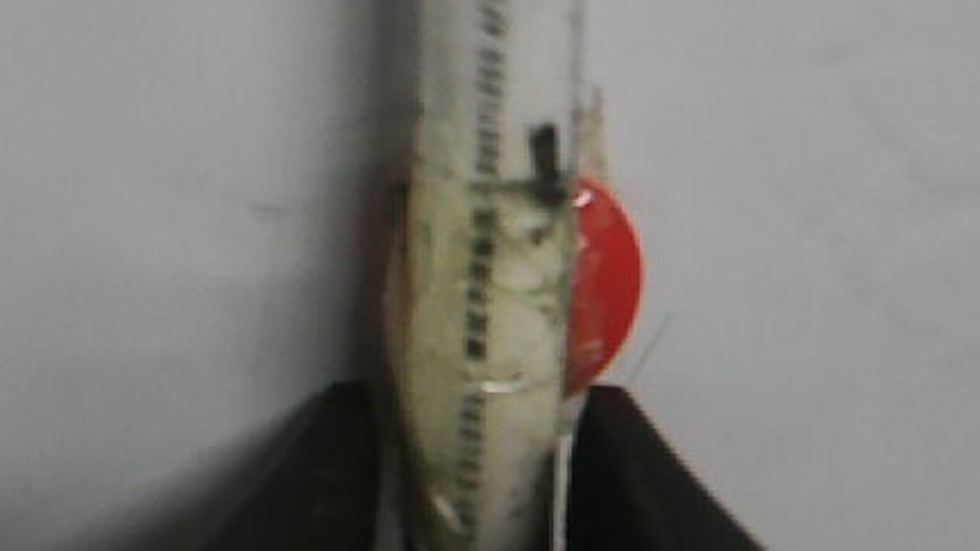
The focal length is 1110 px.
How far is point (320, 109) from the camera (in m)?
0.113
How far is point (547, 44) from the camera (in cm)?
9.5
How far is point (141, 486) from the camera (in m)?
0.118
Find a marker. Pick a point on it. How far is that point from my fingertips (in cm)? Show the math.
Where the fingertips would meet: at (478, 464), depth: about 11.6 cm
Marker: at (484, 300), depth: about 9.7 cm
Forward = object depth - fingertip depth = 9.7 - 11.6 = -1.9 cm
Right of the fingertips: about 0.1 cm
Down from the fingertips: about -2.0 cm
Distance = sqrt(forward^2 + right^2 + down^2) = sqrt((-1.9)^2 + 0.1^2 + (-2.0)^2) = 2.8 cm
